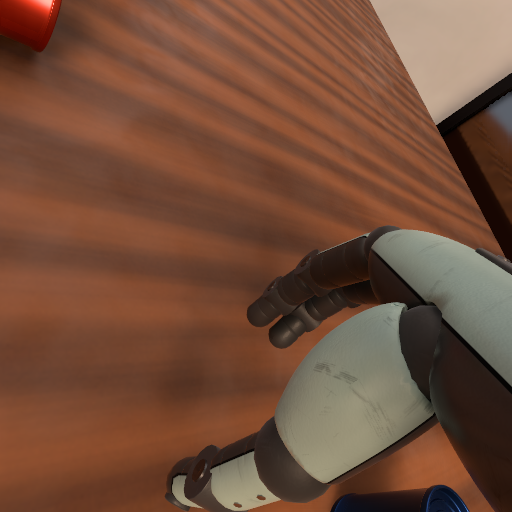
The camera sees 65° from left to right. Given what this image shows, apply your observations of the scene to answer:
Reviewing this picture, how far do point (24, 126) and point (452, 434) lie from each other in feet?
0.648

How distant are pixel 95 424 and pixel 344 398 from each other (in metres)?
0.106

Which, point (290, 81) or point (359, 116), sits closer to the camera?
point (290, 81)

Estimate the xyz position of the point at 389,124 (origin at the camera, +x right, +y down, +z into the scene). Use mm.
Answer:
(192, -189, 580)

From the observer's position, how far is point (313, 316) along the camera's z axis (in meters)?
0.170

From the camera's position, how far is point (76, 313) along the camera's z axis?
15.7 centimetres

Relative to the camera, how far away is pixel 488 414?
0.056 metres

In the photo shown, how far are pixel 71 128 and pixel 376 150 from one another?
14.99 inches

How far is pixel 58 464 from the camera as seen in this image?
13.1 centimetres

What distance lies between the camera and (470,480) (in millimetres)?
292

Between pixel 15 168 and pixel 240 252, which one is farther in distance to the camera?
pixel 240 252

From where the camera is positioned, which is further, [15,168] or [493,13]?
[493,13]

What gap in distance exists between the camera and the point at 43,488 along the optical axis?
126 millimetres

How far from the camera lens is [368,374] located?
0.073 meters

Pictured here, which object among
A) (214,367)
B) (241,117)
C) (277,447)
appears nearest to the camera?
(277,447)

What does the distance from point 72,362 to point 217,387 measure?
0.214 feet

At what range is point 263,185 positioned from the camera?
0.943ft

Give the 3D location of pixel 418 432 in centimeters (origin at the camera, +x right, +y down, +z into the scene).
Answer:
(3.0, 3.3, 7.5)

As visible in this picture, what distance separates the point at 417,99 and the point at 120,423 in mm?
835

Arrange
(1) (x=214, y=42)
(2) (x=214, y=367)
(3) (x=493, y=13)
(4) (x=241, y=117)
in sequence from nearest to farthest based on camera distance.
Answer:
1. (2) (x=214, y=367)
2. (4) (x=241, y=117)
3. (1) (x=214, y=42)
4. (3) (x=493, y=13)

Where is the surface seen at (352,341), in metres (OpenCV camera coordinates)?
(0.019, 0.016, 0.078)

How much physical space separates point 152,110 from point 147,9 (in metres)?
0.103

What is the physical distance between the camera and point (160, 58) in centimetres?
27.4
